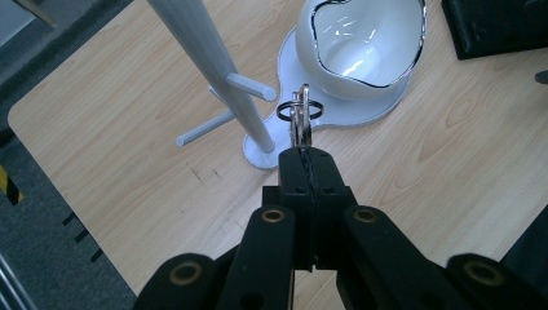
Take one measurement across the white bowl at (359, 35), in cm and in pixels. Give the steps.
Physical size ≈ 12.8 cm
Edge pixels: (297, 49), (420, 49)
Apparent size = 420 - 297 = 123 px
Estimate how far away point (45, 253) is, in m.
0.989
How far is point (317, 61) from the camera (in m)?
0.274
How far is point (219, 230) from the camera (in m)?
0.338
